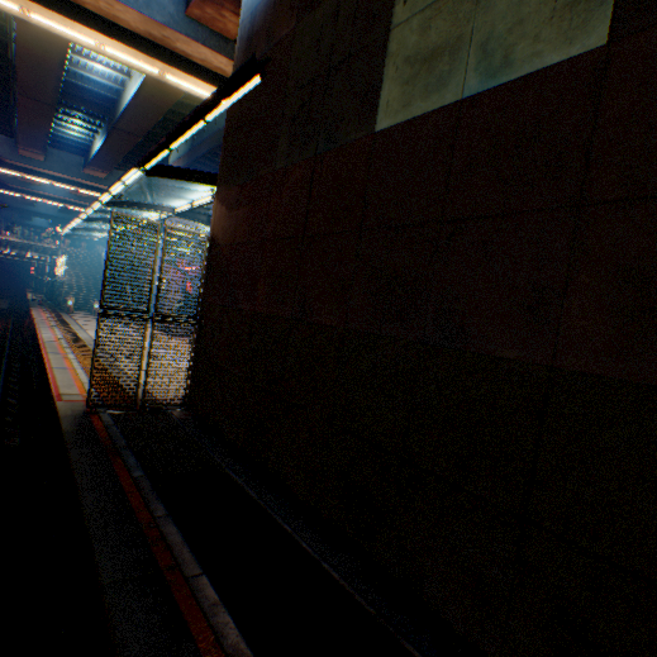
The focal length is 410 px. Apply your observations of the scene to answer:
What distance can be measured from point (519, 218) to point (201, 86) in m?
18.3

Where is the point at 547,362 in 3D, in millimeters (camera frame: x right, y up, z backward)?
(2074, -318, -4004)

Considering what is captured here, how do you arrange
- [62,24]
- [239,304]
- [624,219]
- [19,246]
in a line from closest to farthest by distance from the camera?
[624,219] → [239,304] → [62,24] → [19,246]

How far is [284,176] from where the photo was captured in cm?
820

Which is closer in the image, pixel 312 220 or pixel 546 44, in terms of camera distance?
pixel 546 44

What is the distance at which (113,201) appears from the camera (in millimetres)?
16952

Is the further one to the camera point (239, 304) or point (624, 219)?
point (239, 304)

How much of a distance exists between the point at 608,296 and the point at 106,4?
18.6 m

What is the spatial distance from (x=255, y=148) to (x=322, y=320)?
5103 mm

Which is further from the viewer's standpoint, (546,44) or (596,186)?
(546,44)

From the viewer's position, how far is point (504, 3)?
15.5 feet

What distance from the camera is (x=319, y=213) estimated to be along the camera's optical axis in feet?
23.4

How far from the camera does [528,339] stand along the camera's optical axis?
13.7 ft

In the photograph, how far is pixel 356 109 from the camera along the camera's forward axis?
21.7ft

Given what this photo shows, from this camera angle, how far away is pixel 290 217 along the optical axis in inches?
310

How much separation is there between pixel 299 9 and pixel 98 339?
859 centimetres

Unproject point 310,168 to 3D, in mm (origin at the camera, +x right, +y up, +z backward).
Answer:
(-347, 2964, -7471)

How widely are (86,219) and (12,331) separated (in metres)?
10.5

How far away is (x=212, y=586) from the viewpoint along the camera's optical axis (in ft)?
14.7

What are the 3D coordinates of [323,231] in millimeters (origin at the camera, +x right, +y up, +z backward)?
(-106, 1694, -6982)

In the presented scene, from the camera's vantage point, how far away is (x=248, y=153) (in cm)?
961

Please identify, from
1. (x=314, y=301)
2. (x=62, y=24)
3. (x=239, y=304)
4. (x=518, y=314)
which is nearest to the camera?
(x=518, y=314)

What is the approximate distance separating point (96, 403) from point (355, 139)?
8451 mm
